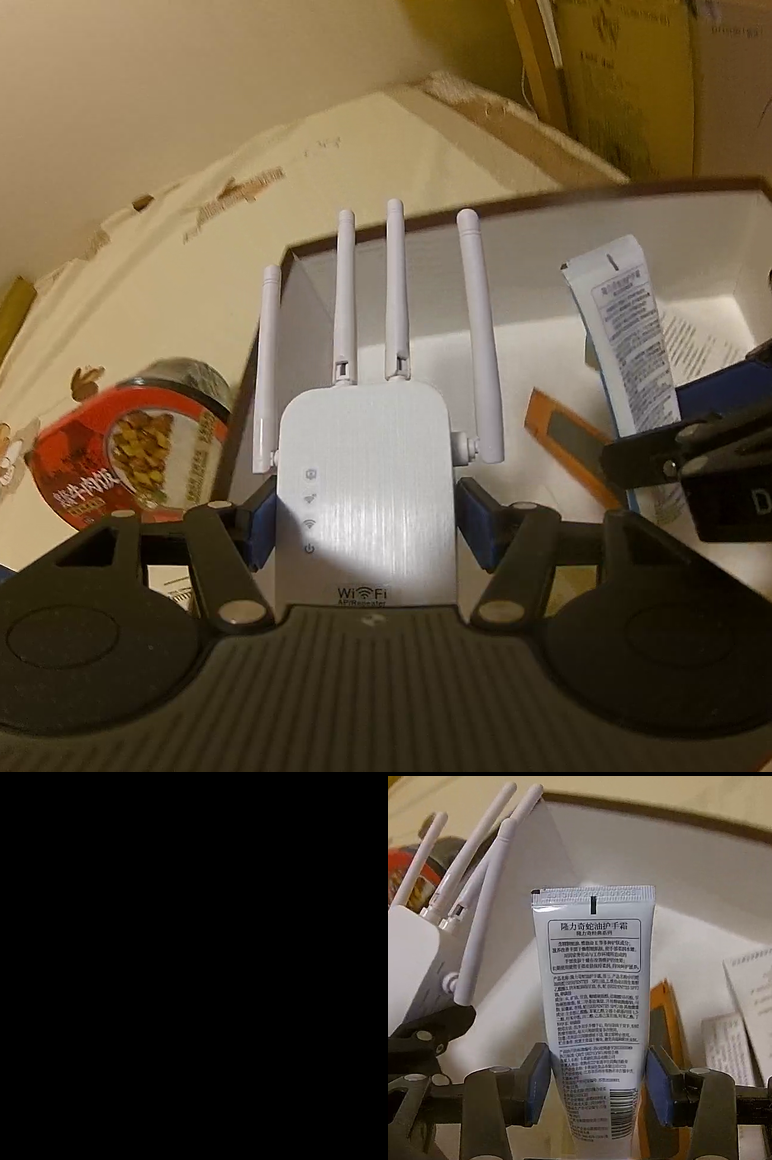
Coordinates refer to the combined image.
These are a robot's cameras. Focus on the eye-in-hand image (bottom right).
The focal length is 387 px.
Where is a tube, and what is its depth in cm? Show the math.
Position in the image: (595, 987)
Edge pixels: (544, 1022), (649, 1022)
Size in the image = 649 - 544 = 105 px
True size ≈ 3.7 cm
Depth = focal length × true size / size in the image = 387 × 3.7 / 105 = 13.6 cm
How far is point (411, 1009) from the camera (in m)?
0.166
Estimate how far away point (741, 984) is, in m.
0.243
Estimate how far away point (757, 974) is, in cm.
24.2
